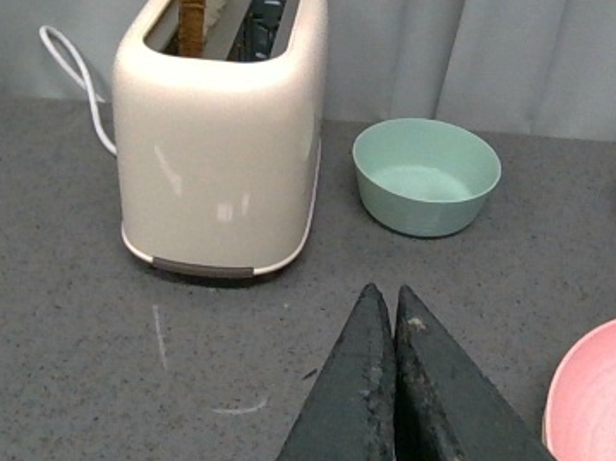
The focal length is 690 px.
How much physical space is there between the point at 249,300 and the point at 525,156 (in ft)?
1.067

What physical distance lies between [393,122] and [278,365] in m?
0.255

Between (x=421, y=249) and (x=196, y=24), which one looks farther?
(x=421, y=249)

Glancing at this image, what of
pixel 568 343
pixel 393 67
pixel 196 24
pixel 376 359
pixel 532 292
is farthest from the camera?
pixel 393 67

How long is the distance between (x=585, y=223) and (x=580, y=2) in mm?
199

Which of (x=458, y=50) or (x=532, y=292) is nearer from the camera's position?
(x=532, y=292)

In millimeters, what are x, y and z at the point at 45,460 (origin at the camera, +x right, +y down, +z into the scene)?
(-140, 122, 373)

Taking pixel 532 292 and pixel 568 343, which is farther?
pixel 532 292

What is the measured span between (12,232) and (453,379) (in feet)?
1.640

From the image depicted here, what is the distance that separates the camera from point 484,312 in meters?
0.479

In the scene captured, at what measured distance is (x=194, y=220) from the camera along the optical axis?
17.41 inches

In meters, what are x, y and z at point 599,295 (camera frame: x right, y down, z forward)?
(0.213, 0.047, 0.500)

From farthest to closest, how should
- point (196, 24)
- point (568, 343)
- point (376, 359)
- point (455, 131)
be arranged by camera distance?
point (455, 131) → point (568, 343) → point (196, 24) → point (376, 359)

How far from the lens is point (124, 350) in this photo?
435mm

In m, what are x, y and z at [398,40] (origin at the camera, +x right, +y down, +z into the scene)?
(0.084, -0.175, 0.618)

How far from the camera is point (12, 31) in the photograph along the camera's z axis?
0.657 m

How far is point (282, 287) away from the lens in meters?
0.488

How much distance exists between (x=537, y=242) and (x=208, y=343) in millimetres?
273

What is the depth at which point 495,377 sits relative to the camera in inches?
17.11

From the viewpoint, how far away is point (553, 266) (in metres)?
0.522

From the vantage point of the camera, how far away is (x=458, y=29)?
0.597 meters

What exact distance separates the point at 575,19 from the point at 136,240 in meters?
0.430

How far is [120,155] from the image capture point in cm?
43.4
